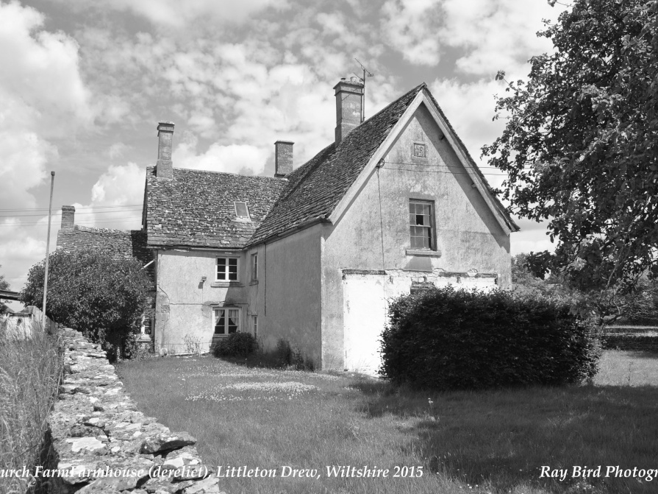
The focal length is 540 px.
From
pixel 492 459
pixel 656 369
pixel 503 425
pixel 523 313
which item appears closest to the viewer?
pixel 492 459

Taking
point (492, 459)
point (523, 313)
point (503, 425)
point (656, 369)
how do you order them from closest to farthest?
point (492, 459)
point (503, 425)
point (523, 313)
point (656, 369)

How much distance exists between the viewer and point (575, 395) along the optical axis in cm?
1097

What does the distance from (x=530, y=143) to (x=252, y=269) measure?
13.5 m

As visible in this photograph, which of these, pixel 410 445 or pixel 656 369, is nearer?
pixel 410 445

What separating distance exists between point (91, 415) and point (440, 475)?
13.7 ft

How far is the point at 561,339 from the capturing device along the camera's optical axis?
1284cm

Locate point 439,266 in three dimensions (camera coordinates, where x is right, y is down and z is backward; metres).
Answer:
(3.89, 0.67, -18.90)

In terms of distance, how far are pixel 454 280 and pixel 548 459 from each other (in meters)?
12.6

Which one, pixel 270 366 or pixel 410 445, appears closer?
pixel 410 445

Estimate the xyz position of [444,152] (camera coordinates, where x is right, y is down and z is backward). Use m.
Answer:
(4.23, -3.47, -19.64)

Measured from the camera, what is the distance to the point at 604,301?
24.3ft

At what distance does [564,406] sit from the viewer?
980 cm

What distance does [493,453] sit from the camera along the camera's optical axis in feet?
22.7

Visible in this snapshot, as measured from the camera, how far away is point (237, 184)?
94.0ft

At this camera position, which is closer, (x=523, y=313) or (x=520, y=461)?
(x=520, y=461)

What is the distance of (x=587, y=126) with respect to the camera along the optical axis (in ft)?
41.4

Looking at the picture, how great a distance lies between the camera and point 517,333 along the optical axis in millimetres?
12413

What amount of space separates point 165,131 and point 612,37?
22.1 m

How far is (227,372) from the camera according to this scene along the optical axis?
16.9m

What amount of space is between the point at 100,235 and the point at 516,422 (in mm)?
24795

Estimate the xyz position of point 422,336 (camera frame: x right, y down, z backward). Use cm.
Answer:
(213, 205, -1226)

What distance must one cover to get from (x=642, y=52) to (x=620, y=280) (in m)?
4.20
